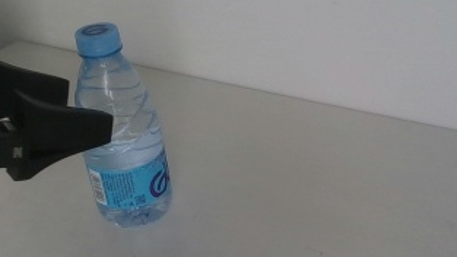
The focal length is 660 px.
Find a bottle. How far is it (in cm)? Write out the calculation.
Position in the image: (127, 164)
Opposite edges: (98, 24), (138, 223)
Size in pixels = √((138 − 98)² + (223 − 24)²) = 203 px
Physical size ≈ 16.4 cm
Depth = focal length × physical size ÷ size in pixels = 660 × 16.4 ÷ 203 = 53.3 cm
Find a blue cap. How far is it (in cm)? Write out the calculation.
Position in the image: (98, 35)
Opposite edges: (76, 44), (119, 35)
Size in pixels = √((119 − 76)² + (44 − 35)²) = 44 px
Physical size ≈ 3.1 cm
Depth = focal length × physical size ÷ size in pixels = 660 × 3.1 ÷ 44 = 46.5 cm
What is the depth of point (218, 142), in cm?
65.0
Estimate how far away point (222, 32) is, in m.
0.71
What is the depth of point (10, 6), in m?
0.88
